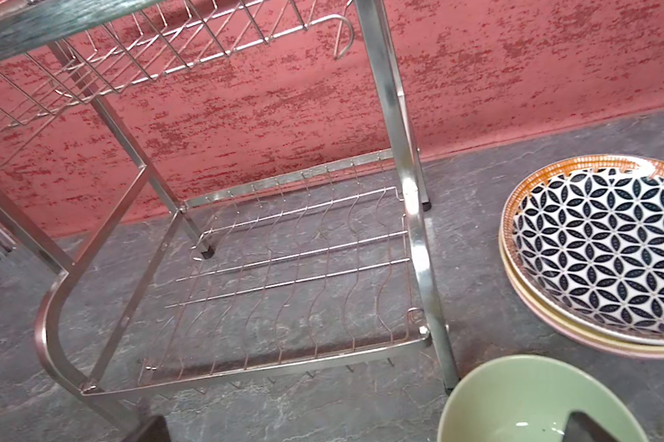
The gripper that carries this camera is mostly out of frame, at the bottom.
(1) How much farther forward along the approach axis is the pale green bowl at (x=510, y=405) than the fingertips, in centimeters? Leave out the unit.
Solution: 12.6
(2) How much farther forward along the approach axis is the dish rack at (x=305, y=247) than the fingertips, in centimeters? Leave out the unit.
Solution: 39.0
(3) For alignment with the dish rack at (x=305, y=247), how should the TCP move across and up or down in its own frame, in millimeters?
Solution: left by 67, down by 188
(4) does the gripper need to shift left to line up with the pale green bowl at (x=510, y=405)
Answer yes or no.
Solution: no
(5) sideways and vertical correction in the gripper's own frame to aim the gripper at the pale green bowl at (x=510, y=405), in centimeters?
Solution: right by 10.6, down by 14.6
